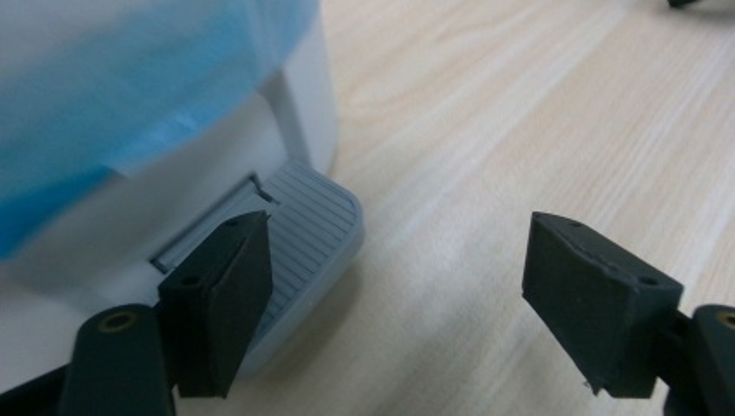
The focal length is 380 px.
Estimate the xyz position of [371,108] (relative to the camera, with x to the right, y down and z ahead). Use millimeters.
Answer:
(2, -49, 186)

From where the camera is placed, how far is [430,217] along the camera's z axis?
14.7 cm

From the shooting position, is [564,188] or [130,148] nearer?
[130,148]

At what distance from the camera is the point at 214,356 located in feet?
0.220

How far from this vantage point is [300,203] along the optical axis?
10.7cm

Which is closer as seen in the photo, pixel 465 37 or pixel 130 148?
pixel 130 148

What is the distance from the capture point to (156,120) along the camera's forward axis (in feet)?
0.226

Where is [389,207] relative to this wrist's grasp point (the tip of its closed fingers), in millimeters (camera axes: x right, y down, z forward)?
(-1, -8, 38)

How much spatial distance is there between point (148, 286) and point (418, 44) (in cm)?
18.5

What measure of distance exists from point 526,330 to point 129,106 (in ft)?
0.399

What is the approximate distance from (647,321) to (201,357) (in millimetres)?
77

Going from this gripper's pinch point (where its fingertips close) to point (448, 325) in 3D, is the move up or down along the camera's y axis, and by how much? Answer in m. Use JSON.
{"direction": "down", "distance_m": 0.031}

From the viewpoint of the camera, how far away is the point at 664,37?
202 mm

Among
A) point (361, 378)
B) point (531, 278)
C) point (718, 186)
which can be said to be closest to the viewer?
point (531, 278)

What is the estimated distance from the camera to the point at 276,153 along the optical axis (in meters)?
0.127

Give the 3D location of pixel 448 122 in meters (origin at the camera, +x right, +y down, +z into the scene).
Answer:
(0.038, -0.040, 0.177)

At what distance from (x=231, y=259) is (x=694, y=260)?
0.151 m

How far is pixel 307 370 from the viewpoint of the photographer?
11.8 centimetres

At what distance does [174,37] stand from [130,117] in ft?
0.051

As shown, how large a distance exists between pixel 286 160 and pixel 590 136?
132 millimetres

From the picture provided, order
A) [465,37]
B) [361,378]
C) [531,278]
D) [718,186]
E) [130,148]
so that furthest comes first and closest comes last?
[465,37] → [718,186] → [361,378] → [531,278] → [130,148]

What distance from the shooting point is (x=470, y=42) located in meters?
0.212

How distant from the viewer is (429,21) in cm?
22.7

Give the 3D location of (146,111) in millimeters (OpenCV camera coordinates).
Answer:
(-39, -17, 66)

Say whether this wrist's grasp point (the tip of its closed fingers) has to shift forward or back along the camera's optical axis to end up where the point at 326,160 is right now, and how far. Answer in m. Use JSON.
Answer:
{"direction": "forward", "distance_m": 0.040}

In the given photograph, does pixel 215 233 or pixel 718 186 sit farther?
pixel 718 186

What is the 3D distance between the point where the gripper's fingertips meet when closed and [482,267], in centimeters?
4.0
